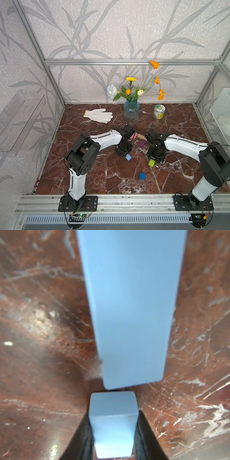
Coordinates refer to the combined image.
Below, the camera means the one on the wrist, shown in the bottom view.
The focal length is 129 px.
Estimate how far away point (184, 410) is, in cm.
11.3
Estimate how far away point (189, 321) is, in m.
0.066
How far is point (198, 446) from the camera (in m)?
0.166
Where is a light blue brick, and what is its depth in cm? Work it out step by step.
Pixel: (112, 429)
Edges: (91, 425), (137, 422)
Apparent size = √((137 − 91)² + (425 − 422)²) = 46 px
Actual size ≈ 2.8 cm
Depth = focal length × actual size ÷ apparent size = 129 × 2.8 ÷ 46 = 7.9 cm
